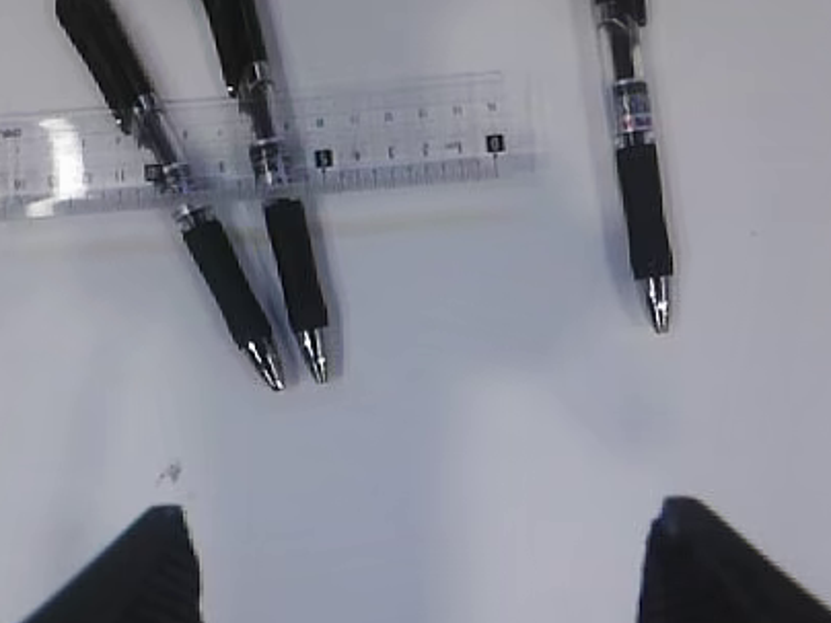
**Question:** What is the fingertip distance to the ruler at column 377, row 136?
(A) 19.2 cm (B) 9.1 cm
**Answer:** A

